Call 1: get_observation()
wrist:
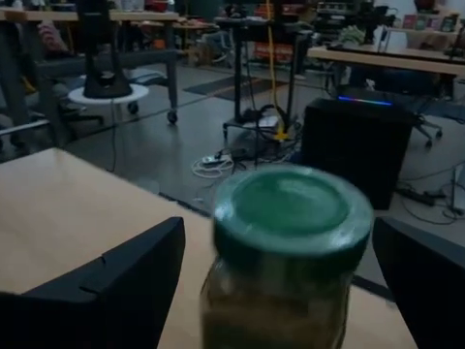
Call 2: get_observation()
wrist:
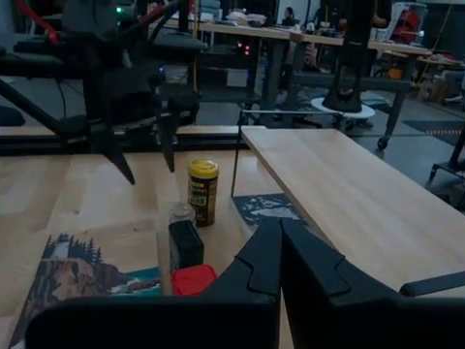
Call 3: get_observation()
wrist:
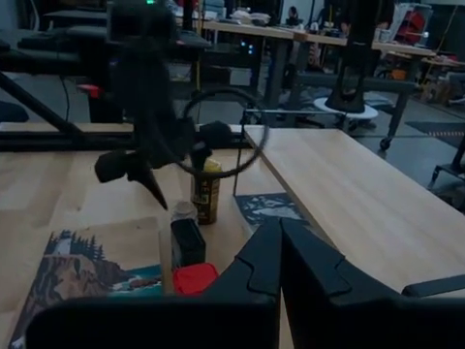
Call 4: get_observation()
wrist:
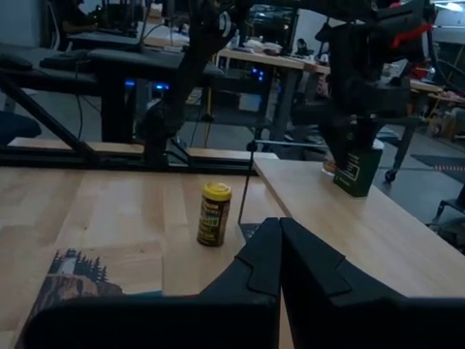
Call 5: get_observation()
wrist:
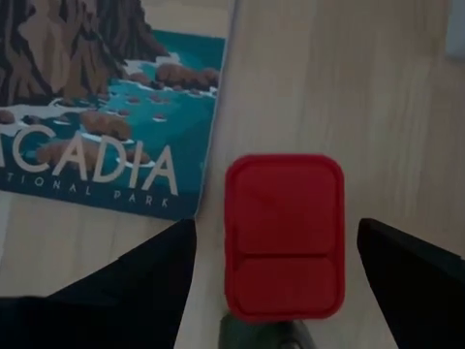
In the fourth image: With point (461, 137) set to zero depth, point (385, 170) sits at -131 centimetres.
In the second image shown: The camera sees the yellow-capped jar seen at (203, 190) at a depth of 51 centimetres.
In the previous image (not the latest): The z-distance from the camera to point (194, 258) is 52 centimetres.
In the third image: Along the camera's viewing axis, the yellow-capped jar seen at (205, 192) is 52 centimetres out.
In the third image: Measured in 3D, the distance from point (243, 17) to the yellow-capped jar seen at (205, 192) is 245 centimetres.
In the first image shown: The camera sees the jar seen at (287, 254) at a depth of 7 centimetres.
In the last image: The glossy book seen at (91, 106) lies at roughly 19 centimetres from the camera.
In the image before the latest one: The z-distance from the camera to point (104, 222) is 58 centimetres.
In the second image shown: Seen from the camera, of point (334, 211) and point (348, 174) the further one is point (348, 174).
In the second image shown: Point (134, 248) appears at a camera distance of 46 centimetres.
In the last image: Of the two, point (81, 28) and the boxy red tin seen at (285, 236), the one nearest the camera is the boxy red tin seen at (285, 236).
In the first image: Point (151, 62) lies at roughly 278 centimetres from the camera.
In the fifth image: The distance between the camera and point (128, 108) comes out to 19 centimetres.
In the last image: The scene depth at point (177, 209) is 19 centimetres.
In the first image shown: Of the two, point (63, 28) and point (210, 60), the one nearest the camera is point (63, 28).
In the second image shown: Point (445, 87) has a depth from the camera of 472 centimetres.
